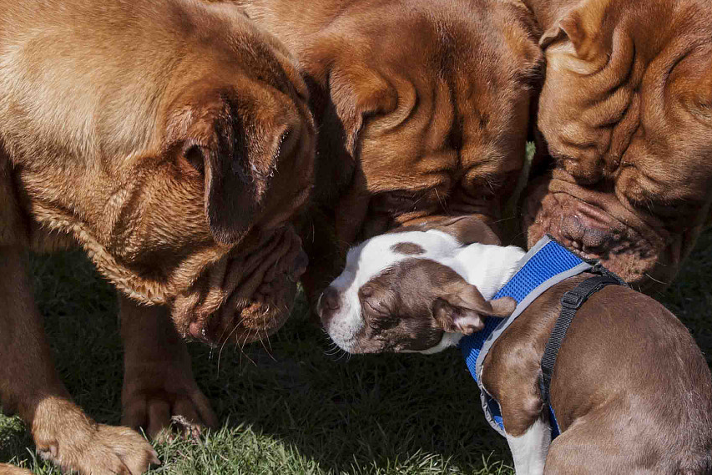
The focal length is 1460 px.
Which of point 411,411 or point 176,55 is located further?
point 411,411

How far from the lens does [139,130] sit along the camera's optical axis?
12.4 ft

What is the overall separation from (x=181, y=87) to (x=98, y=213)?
461mm

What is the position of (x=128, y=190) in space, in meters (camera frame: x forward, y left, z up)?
(3.87, 0.60, 0.12)

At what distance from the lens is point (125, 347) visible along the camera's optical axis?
4.64m

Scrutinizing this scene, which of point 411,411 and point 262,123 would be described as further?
point 411,411

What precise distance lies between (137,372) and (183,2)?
1.28 m

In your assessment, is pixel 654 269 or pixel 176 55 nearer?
pixel 176 55

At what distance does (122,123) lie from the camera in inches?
150

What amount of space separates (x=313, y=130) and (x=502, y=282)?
0.70 m

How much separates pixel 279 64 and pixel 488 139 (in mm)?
657

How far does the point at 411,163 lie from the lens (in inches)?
160

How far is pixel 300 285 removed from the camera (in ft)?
14.7

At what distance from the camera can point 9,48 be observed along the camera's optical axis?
383cm

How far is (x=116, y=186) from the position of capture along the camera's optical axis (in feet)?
12.7

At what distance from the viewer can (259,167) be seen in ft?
12.2

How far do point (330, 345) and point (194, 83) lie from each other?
5.04ft

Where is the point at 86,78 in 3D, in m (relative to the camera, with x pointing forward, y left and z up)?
(3.78, 0.70, 0.42)

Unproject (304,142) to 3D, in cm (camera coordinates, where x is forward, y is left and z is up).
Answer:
(392, 14, 26)

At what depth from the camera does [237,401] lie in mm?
4796

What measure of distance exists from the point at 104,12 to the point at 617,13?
142cm
